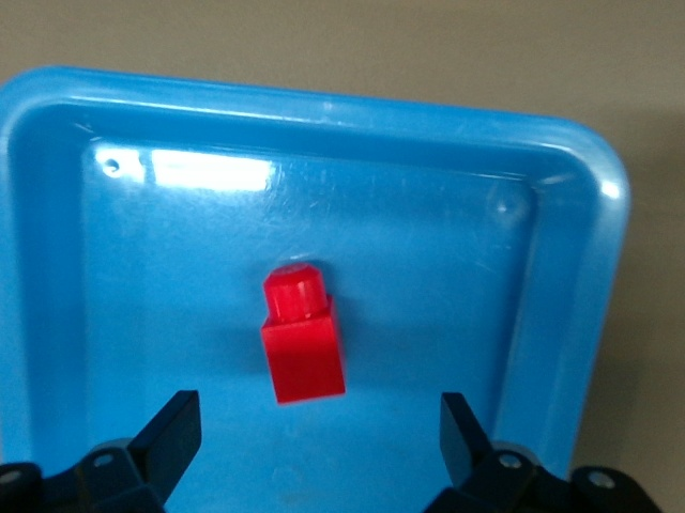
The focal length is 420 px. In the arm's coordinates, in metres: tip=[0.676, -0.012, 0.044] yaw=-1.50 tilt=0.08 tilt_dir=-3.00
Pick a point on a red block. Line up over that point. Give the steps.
Red block: at (301, 337)
Where the gripper would land: (322, 392)
Gap right in the picture ~ -0.009 m
Gap up in the picture ~ 0.027 m
Picture right, in the arm's axes = (cos(yaw), sin(yaw)) = (cos(-1.50), sin(-1.50)) = (0.071, -0.997)
Picture up, in the arm's axes = (-sin(yaw), cos(yaw)) = (0.997, 0.071)
Move = gap right * picture right + gap up * picture up = -0.009 * (0.071, -0.997) + 0.027 * (0.997, 0.071) = (0.026, 0.011) m
Goal = tip + move = (0.676, -0.012) + (0.026, 0.011) = (0.702, -0.001) m
Distance to move = sqrt(0.026**2 + 0.011**2) = 0.028 m
Lined up before the move (within 0.02 m)? 0.028 >= 0.02, so no
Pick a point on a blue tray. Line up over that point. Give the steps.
Blue tray: at (462, 229)
Where the gripper would land: (322, 392)
Gap right in the picture ~ 0.067 m
Gap up in the picture ~ 0.069 m
Picture right, in the arm's axes = (cos(yaw), sin(yaw)) = (cos(-1.50), sin(-1.50)) = (0.071, -0.997)
Picture up, in the arm's axes = (-sin(yaw), cos(yaw)) = (0.997, 0.071)
Move = gap right * picture right + gap up * picture up = 0.067 * (0.071, -0.997) + 0.069 * (0.997, 0.071) = (0.074, -0.062) m
Goal = tip + move = (0.676, -0.012) + (0.074, -0.062) = (0.750, -0.074) m
Distance to move = sqrt(0.074**2 + (-0.062)**2) = 0.097 m
Lined up before the move (within 0.02 m)? 0.097 >= 0.02, so no
